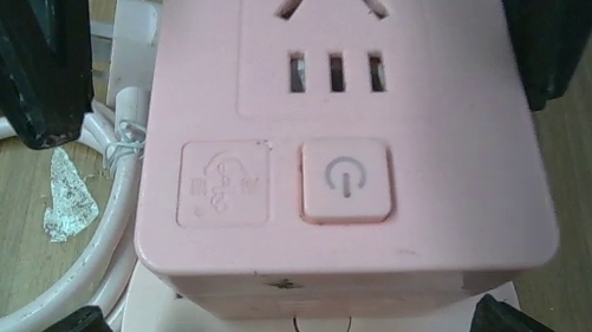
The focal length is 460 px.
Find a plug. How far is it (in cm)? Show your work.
Pixel: (344, 163)
Endpoints: (148, 135), (533, 130)
Size in the image = sqrt((533 - 148)^2 + (135 - 130)^2) = 385 px
Actual size ≈ 5.8 cm
Distance = focal length * actual size / size in the image = 460 * 5.8 / 385 = 6.9 cm
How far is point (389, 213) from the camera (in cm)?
6.4
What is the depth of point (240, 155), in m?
0.067
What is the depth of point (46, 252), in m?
0.150
